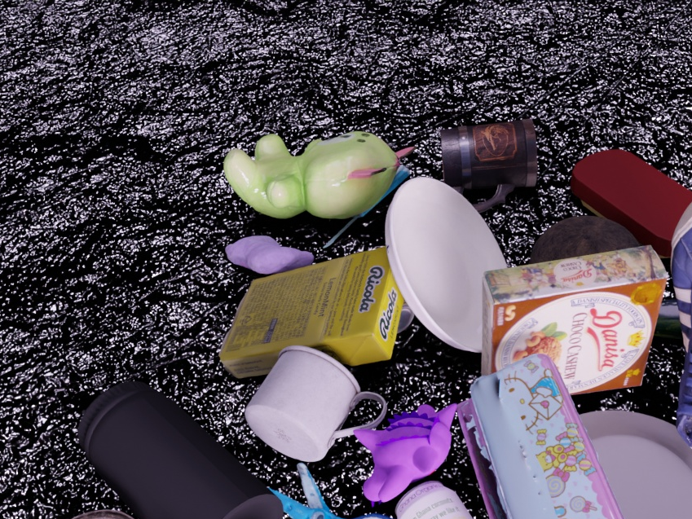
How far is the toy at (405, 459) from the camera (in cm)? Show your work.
Edges: (359, 441), (456, 404)
Physical span ≈ 8.5 cm
Apparent span = √((456 − 359)² + (441 − 404)²) = 104 px
Focal length ≈ 750 px
Depth = focal length × physical span / apparent span = 750 × 8.5 / 104 = 61.3 cm
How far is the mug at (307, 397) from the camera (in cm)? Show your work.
Edges: (279, 354), (381, 422)
Physical span ≈ 10.8 cm
Apparent span = √((381 − 279)² + (422 − 354)²) = 123 px
Depth = focal length × physical span / apparent span = 750 × 10.8 / 123 = 65.9 cm
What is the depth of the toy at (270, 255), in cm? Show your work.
Edges: (225, 248), (313, 260)
Physical span ≈ 9.8 cm
Apparent span = √((313 − 225)² + (260 − 248)²) = 89 px
Depth = focal length × physical span / apparent span = 750 × 9.8 / 89 = 82.6 cm
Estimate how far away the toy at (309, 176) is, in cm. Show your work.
Edges: (224, 172), (398, 172)
Physical span ≈ 20.4 cm
Apparent span = 398 − 224 = 174 px
Depth = focal length × physical span / apparent span = 750 × 20.4 / 174 = 87.9 cm
